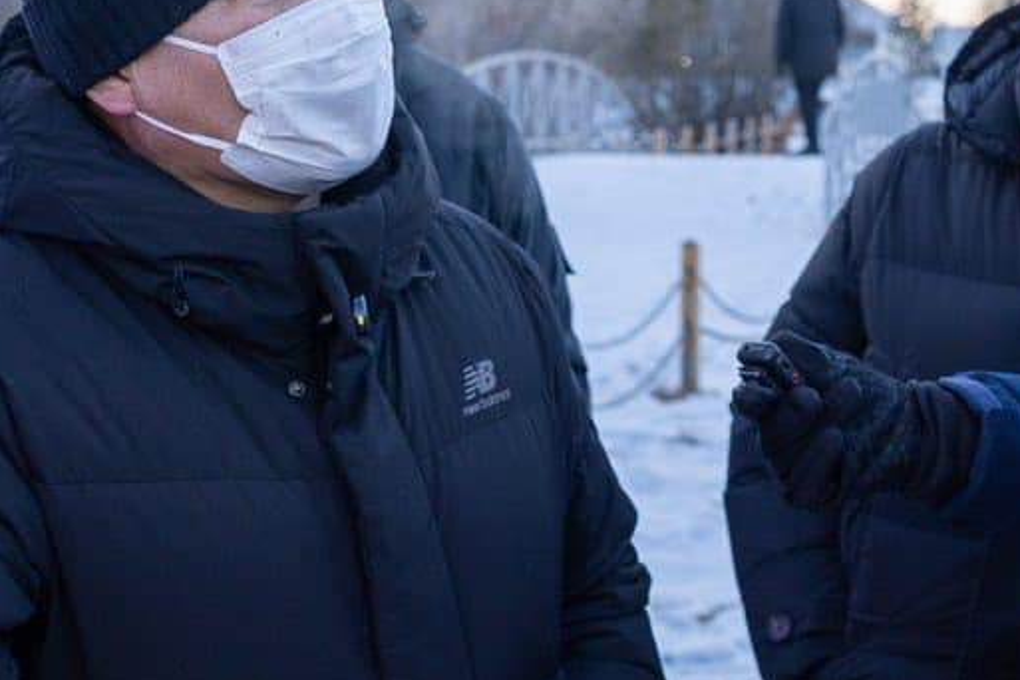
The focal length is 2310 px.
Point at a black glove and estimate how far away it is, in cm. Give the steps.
Location: (853, 424)
Edge pixels: (738, 388), (973, 466)
Size in pixels = sqrt((973 - 738)**2 + (466 - 388)**2) = 248 px
Physical size ~ 17.6 cm
Distance = focal length * physical size / size in pixels = 2310 * 17.6 / 248 = 163.9 cm
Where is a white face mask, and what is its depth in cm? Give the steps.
Location: (305, 92)
Edge pixels: (229, 170), (386, 6)
Size in pixels = sqrt((386 - 229)**2 + (170 - 6)**2) = 227 px
Physical size ~ 14.6 cm
Distance = focal length * physical size / size in pixels = 2310 * 14.6 / 227 = 148.6 cm
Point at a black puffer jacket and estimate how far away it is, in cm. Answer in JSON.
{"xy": [961, 625], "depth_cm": 181.5}
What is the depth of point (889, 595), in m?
1.851
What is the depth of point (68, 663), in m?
1.341
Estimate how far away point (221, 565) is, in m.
1.352
